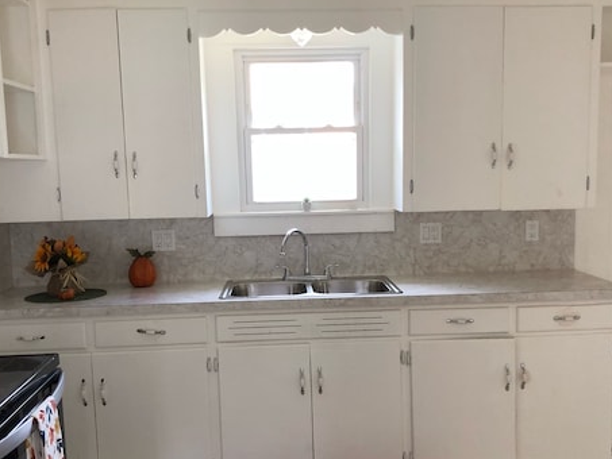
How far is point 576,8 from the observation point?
3.27 meters

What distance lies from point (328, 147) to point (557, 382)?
1640 millimetres

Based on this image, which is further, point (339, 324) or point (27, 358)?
point (339, 324)

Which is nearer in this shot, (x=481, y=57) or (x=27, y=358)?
(x=27, y=358)

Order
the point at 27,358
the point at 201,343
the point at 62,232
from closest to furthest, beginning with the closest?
the point at 27,358 < the point at 201,343 < the point at 62,232

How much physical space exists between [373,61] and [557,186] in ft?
3.69

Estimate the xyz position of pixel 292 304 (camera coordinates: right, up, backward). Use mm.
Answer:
(-60, -332, -3046)

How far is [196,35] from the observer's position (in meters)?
3.22

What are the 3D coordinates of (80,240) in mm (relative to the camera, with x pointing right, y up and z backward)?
(-1170, -61, -3606)

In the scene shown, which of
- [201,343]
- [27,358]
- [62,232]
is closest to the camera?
[27,358]

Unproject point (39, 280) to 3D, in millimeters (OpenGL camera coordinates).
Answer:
(-1397, -267, -3640)

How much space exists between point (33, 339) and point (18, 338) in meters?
0.06

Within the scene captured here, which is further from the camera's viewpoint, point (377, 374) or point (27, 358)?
point (377, 374)

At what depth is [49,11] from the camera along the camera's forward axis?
318 centimetres

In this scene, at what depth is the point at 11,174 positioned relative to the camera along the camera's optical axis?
3.23 meters

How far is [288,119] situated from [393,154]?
587 mm

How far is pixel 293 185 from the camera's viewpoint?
3.73 meters

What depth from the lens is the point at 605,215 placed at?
3679 millimetres

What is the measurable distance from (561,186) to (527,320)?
70cm

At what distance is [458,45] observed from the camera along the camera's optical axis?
326cm

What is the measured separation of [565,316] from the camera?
10.2 feet

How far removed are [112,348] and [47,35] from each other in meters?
1.44

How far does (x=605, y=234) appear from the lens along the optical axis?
3.69m
